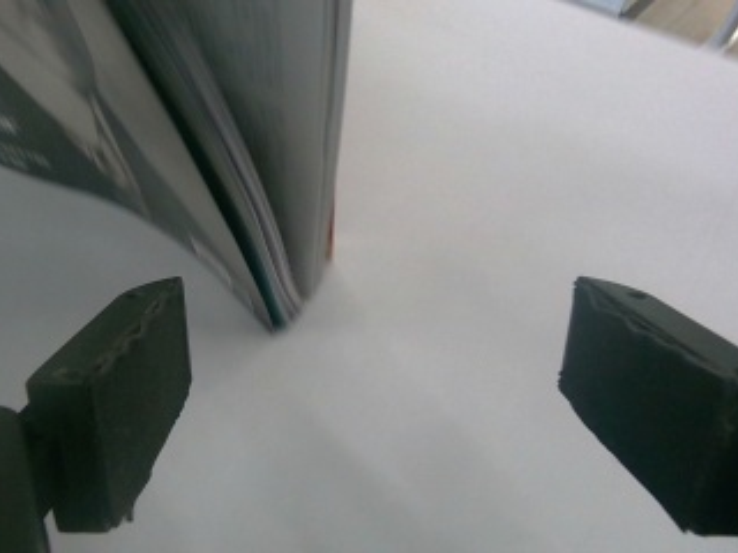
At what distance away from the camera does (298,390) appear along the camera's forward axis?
0.186 m

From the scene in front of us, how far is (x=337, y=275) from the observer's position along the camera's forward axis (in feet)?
0.719

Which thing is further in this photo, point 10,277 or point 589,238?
point 589,238

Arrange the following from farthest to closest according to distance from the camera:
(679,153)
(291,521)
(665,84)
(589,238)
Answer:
(665,84) → (679,153) → (589,238) → (291,521)

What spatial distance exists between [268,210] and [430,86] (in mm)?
198

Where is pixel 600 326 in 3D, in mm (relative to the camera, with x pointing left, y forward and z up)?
(-40, 89, -8)

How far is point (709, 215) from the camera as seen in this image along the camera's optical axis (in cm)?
25.5

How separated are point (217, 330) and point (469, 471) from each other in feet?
0.354

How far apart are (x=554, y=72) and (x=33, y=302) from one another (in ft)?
1.045

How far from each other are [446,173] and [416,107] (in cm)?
5.9

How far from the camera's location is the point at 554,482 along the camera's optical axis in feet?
0.575

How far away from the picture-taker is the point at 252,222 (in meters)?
0.150

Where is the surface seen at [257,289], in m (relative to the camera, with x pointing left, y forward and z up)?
(0.040, 0.179, -0.005)

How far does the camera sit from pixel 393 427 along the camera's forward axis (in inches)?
7.14

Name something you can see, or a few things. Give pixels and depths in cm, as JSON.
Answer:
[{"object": "magazine", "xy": [291, 231], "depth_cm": 16.3}]

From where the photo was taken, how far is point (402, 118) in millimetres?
289

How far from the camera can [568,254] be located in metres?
0.235

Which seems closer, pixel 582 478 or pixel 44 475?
pixel 44 475
